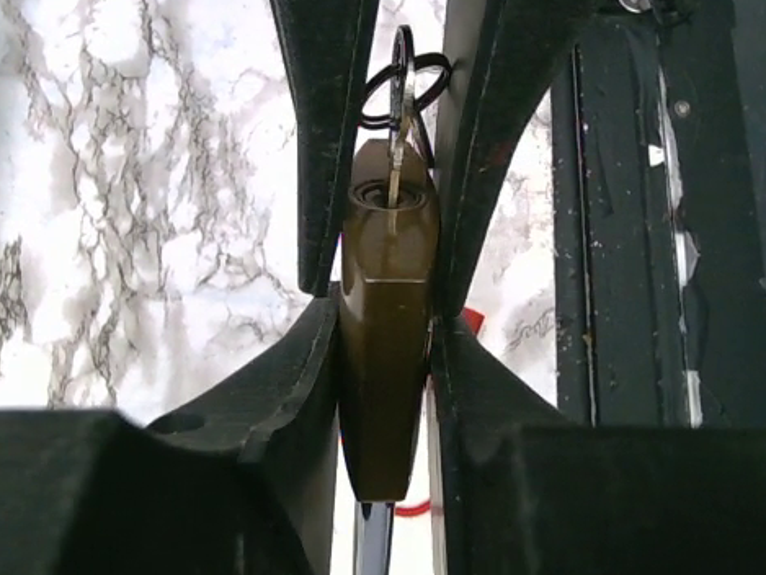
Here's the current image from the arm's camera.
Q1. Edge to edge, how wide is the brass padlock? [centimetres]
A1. 1.5 cm

